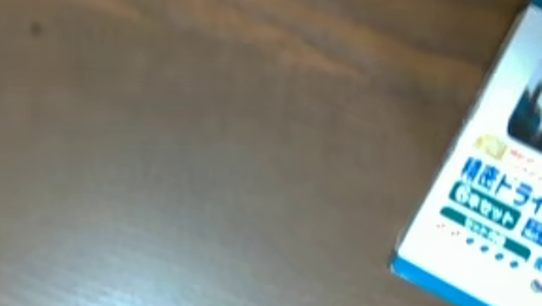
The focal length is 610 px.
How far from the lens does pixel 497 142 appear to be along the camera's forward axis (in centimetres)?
24.8

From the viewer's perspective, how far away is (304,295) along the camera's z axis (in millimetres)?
276

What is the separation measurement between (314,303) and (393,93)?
0.328 feet

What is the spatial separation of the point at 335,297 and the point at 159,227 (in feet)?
0.282

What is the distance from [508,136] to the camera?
0.814 feet

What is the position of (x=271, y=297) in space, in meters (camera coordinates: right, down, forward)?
(0.000, 0.065, 0.278)

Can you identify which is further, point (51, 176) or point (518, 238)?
point (51, 176)

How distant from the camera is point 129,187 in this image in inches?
11.29

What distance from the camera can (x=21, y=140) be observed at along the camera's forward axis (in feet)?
0.962

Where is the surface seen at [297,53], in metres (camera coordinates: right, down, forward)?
(0.012, -0.045, 0.281)

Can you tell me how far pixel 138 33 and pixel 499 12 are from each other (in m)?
0.165

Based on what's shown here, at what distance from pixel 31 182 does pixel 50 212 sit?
18 mm

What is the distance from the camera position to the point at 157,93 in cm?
28.7

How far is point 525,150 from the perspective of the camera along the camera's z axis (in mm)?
247

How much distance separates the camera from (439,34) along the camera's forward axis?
275 millimetres

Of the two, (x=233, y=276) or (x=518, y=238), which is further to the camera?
(x=233, y=276)

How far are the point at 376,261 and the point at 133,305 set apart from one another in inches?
4.47

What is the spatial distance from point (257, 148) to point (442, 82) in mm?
88

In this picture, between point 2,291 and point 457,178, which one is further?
point 2,291

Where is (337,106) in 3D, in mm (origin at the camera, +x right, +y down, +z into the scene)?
(30, -21, 278)

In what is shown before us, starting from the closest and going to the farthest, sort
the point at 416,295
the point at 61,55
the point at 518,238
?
the point at 518,238 < the point at 416,295 < the point at 61,55

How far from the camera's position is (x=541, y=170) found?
0.245 m

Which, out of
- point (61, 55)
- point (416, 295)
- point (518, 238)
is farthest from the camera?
point (61, 55)
